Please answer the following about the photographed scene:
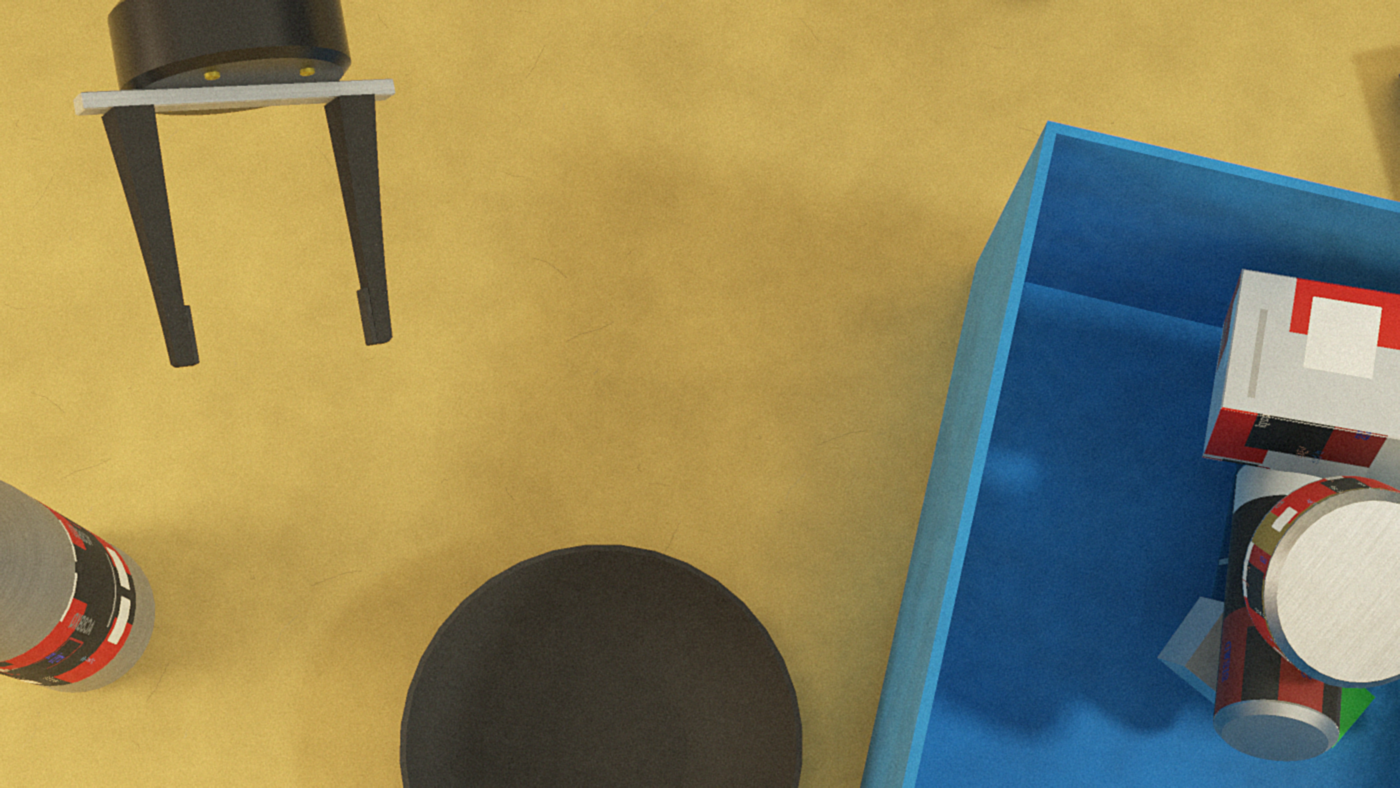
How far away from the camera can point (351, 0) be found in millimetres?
1161

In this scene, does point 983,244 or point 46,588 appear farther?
point 983,244

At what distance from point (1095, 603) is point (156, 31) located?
57.2cm

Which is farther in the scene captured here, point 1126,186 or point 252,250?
point 252,250

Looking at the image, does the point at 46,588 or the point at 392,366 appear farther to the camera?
the point at 392,366

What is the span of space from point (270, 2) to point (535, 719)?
1.505 feet

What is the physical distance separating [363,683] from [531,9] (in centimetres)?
36.1

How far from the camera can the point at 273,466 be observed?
43.60 inches

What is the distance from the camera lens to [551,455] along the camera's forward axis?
111.1 centimetres

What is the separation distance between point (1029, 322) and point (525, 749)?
13.07 inches

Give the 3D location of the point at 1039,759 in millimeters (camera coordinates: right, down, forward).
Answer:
(166, 178, 1079)

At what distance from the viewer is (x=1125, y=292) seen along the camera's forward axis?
1.11m

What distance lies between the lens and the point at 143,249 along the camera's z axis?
0.73 meters

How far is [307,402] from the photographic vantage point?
3.657ft

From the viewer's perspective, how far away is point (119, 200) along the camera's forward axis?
3.727 feet

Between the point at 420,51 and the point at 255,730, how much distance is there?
14.12 inches

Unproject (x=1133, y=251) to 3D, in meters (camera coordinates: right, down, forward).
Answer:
(0.204, -0.067, 1.042)

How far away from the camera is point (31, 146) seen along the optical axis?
3.745 feet

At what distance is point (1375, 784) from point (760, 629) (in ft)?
1.03

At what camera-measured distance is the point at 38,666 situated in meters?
0.97

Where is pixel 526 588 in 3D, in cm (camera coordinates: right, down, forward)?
(-8.3, 9.3, 105.6)
